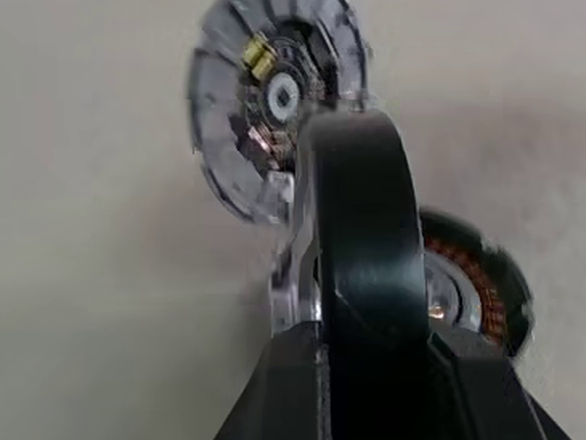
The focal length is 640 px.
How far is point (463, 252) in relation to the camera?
226 millimetres

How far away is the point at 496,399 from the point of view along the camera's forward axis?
68 millimetres

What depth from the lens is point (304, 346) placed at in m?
0.081

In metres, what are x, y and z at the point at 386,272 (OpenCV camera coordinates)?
(0.013, 0.007, 0.084)

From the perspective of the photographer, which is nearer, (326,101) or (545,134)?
(326,101)

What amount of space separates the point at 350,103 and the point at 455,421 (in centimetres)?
18.2

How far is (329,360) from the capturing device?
81 millimetres

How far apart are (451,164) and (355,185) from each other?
23.4cm

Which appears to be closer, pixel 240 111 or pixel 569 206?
pixel 240 111

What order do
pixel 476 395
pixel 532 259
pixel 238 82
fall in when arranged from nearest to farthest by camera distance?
pixel 476 395
pixel 238 82
pixel 532 259

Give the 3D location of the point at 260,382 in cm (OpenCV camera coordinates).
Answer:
(-0.4, 1.9, 7.3)

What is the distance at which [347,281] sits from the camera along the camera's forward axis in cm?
8.4

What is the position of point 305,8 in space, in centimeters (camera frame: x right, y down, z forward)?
(0.4, -6.8, 21.0)

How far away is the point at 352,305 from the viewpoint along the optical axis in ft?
0.269

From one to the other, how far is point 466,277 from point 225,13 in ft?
0.387

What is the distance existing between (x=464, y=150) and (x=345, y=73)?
117mm

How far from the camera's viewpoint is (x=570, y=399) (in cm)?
21.6

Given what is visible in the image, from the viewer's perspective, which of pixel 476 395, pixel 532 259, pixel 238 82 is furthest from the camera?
pixel 532 259

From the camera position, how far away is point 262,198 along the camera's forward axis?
21.4cm

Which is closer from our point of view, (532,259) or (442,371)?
(442,371)

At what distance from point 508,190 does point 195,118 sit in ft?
0.576

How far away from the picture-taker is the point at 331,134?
0.107m
